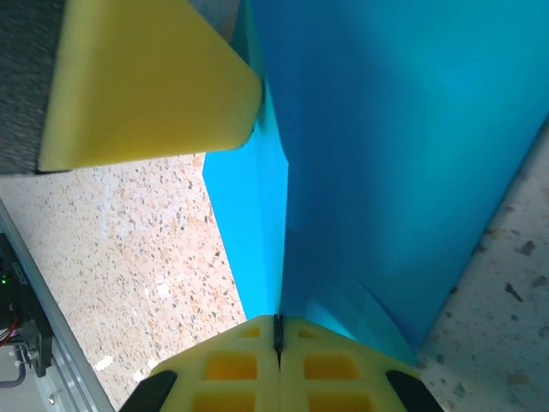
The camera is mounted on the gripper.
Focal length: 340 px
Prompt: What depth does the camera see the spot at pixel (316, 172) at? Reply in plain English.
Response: 10.0 cm or so.

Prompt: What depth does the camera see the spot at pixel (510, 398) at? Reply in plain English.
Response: 7.5 cm or so.

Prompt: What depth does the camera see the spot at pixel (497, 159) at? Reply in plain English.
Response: 7.0 cm or so.

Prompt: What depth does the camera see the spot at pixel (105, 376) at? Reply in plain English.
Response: 24.6 cm or so.

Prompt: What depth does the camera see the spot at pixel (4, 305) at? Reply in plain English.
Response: 36.3 cm or so.

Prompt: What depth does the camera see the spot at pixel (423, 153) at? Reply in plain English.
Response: 7.9 cm or so.

